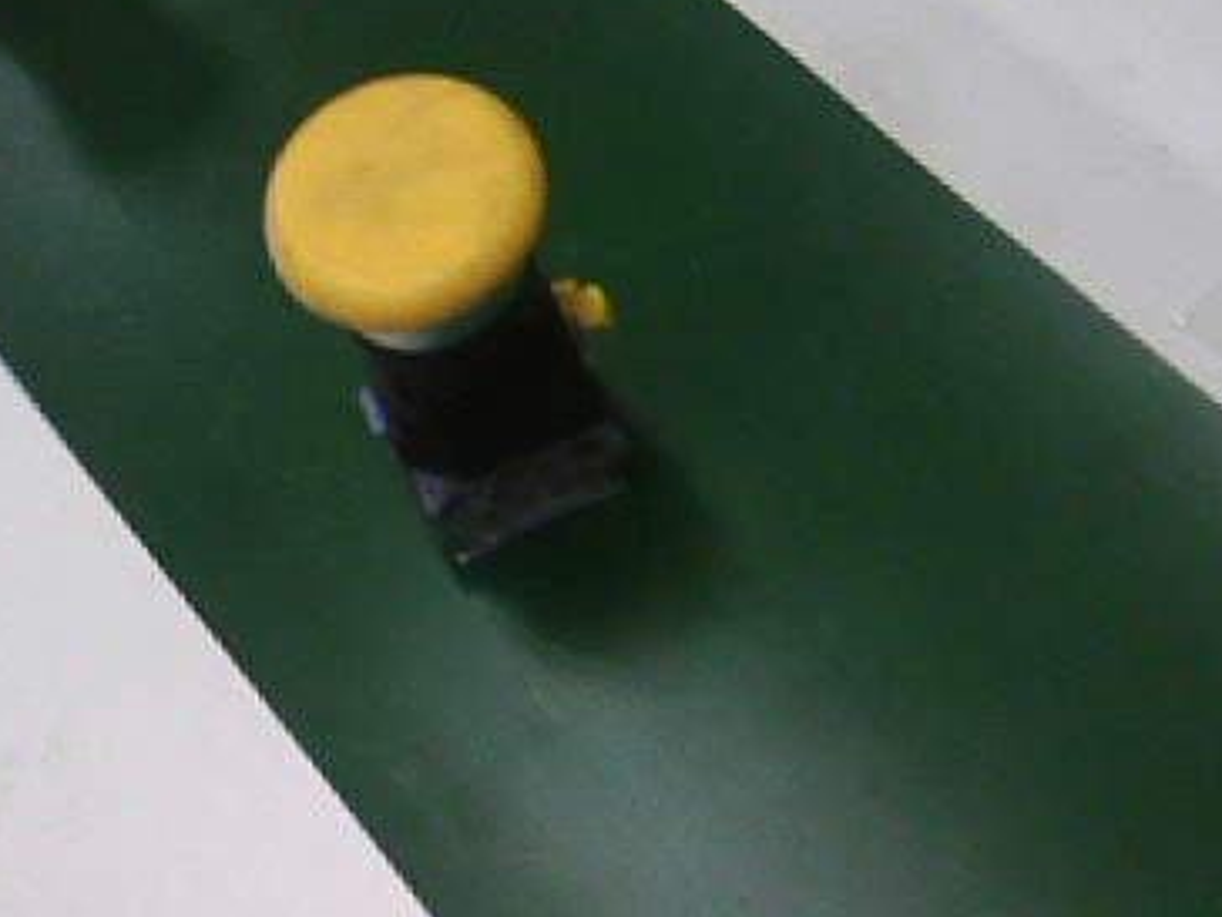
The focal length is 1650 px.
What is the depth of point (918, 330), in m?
0.278
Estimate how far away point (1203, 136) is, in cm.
35.8
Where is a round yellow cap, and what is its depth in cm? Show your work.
Location: (404, 196)
Edges: (266, 203), (545, 203)
Span in the image = 545 - 266 = 279 px
True span ≈ 3.2 cm
Depth = focal length * true span / span in the image = 1650 * 3.2 / 279 = 18.9 cm
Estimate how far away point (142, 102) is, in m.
0.329
